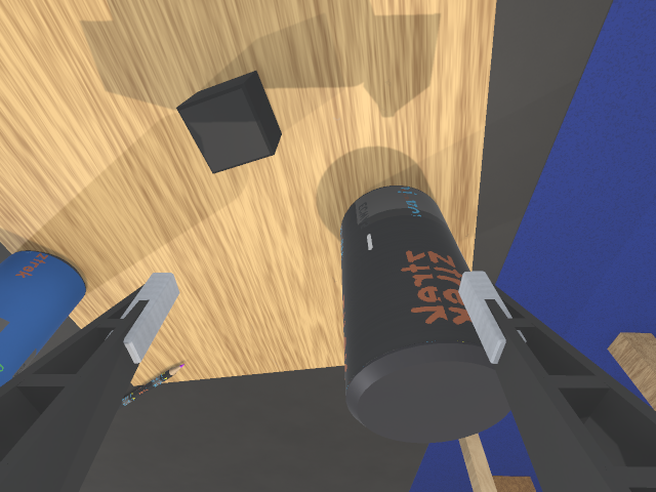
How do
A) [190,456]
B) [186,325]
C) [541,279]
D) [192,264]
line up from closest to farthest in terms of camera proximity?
[192,264] < [186,325] < [190,456] < [541,279]

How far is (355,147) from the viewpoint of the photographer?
0.194m

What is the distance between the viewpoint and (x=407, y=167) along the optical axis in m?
0.201

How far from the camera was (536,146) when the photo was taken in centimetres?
19.3

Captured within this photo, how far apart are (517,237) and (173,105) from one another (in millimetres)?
1346

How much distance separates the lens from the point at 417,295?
0.426 feet

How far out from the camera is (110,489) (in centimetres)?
51.0

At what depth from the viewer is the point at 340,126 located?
18.7 cm

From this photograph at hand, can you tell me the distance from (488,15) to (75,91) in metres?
0.208

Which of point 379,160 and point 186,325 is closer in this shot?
point 379,160

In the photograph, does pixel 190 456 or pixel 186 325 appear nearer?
pixel 186 325

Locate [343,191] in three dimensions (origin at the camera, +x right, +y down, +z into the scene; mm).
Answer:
(10, -34, 210)

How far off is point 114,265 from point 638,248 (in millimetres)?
1697

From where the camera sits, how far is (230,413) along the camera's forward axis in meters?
0.374

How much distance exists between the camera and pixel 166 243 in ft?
0.774

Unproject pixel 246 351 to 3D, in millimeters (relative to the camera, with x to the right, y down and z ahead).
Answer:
(-73, 94, 307)

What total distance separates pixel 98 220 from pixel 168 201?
0.053m
